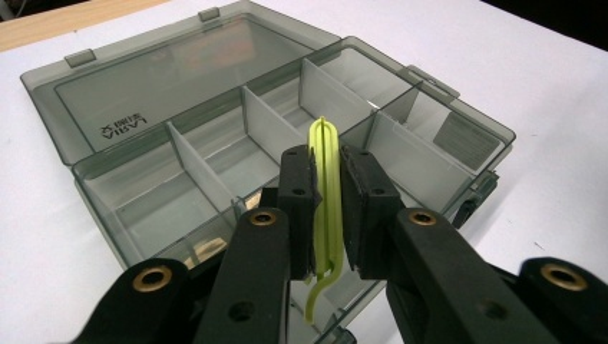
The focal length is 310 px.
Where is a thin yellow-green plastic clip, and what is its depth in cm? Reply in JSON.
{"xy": [323, 146], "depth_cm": 9.9}
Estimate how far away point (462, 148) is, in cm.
20.2
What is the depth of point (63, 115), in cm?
21.1
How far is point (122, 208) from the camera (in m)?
0.174
